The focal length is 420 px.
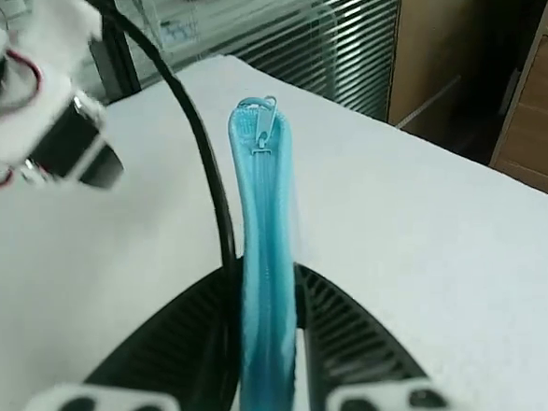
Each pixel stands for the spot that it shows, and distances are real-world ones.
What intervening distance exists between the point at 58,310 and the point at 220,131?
318 millimetres

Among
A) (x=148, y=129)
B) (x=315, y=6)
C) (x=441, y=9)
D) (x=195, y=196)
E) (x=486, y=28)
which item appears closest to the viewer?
(x=195, y=196)

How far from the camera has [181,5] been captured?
77.9cm

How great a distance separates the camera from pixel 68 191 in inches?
21.47

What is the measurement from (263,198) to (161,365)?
0.06 m

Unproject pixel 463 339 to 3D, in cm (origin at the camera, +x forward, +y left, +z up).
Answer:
(35.0, -16.0, -11.3)

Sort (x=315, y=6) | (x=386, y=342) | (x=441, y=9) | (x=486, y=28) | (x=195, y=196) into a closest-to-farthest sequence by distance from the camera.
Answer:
(x=386, y=342) → (x=195, y=196) → (x=315, y=6) → (x=441, y=9) → (x=486, y=28)

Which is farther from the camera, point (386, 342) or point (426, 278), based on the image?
point (426, 278)

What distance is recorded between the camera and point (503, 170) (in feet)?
4.21

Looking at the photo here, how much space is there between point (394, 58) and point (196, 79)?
69.1cm

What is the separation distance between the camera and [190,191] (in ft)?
1.72

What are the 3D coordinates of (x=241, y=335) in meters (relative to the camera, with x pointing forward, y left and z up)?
(0.117, 0.009, -0.036)

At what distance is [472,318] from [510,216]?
0.15 meters

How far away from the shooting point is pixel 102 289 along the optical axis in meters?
0.43

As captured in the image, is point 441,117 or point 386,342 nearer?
point 386,342

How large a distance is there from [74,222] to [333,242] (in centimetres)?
30.4

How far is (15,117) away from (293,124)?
0.42 meters

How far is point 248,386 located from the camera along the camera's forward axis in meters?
0.12

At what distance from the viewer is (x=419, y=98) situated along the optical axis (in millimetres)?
1401

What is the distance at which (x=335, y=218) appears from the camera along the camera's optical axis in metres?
0.47

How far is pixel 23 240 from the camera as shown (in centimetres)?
48.9

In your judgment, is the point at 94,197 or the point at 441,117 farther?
the point at 441,117

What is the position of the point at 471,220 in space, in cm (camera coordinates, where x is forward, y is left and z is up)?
(44.7, -21.3, -1.7)
